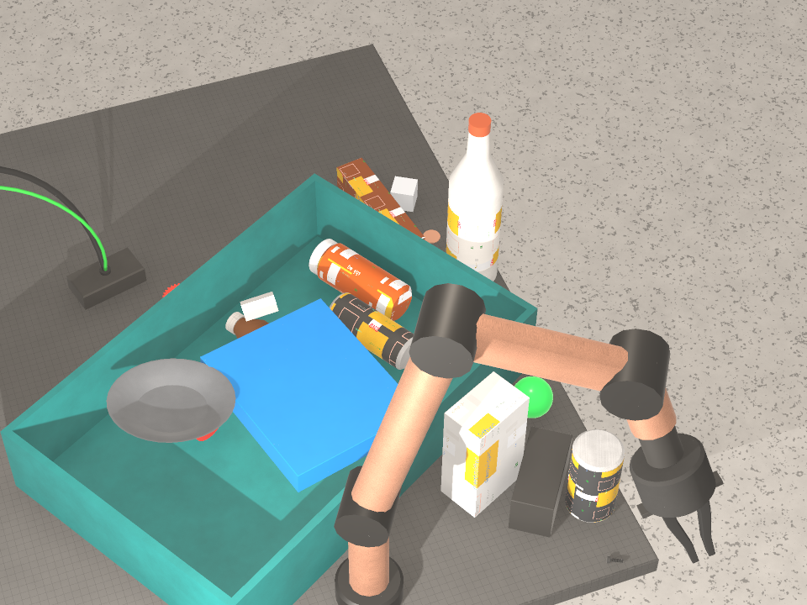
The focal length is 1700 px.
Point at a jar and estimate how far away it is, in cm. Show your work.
Pixel: (360, 278)
Opposite edges: (313, 250), (407, 308)
Span in pixels = √((407 − 313)² + (308 − 250)²) = 110 px
Actual span ≈ 16.0 cm
Distance from the camera = focal length × actual span ÷ span in pixels = 1700 × 16.0 ÷ 110 = 247.3 cm
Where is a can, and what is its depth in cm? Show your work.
Pixel: (594, 476)
Opposite edges: (568, 472), (620, 479)
Span in pixels = √((620 − 568)² + (479 − 472)²) = 52 px
Actual span ≈ 6.5 cm
Distance from the camera = focal length × actual span ÷ span in pixels = 1700 × 6.5 ÷ 52 = 212.5 cm
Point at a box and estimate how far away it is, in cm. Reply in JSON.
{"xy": [306, 391], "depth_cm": 222.3}
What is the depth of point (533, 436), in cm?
221.3
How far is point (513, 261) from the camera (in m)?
3.73
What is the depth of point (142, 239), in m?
2.52
